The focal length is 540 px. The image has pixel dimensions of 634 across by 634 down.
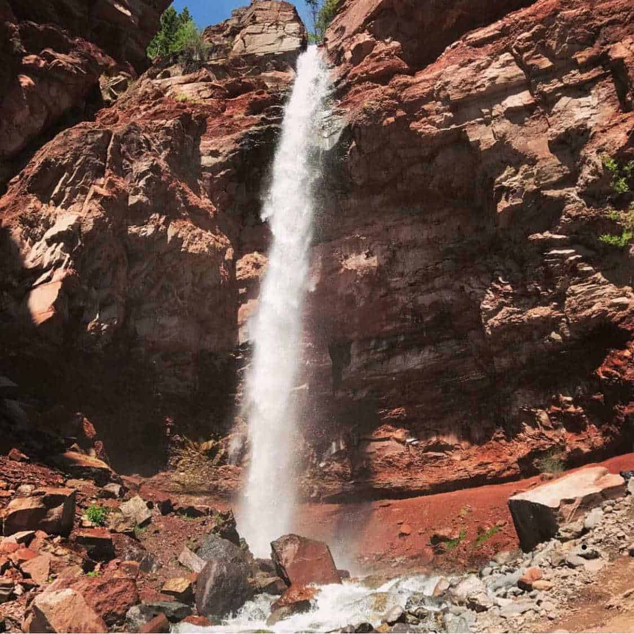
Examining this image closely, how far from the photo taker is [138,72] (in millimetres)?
29469

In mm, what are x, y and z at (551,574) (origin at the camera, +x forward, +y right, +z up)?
(9039, 3902, -4291)

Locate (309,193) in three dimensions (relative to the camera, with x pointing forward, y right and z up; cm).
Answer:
(2252, -33, 513)

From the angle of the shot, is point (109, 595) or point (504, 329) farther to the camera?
point (504, 329)

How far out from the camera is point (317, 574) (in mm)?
13125

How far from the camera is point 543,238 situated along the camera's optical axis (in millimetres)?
17094

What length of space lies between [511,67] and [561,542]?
49.7 feet

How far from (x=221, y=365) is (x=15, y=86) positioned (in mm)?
12985

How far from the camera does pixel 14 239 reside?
17.5m

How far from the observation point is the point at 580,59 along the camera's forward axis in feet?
55.3

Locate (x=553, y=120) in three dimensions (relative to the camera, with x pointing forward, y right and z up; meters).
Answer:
(17.16, 7.46, 6.22)

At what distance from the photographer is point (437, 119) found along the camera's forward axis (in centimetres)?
1942

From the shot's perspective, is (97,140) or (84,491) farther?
(97,140)

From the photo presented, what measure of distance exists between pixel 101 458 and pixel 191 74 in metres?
18.1

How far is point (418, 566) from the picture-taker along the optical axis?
1484 cm

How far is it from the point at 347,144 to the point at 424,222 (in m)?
4.36

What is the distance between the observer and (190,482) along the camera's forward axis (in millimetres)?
19469

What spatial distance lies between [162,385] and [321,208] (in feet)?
30.8

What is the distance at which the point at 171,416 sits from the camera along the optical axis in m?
20.0

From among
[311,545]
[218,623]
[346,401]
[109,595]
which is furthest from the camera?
[346,401]

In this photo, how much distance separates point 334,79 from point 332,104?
57.1 inches

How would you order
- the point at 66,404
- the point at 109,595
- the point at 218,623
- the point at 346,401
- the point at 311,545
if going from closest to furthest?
the point at 109,595
the point at 218,623
the point at 311,545
the point at 66,404
the point at 346,401

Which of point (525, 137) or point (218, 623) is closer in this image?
point (218, 623)
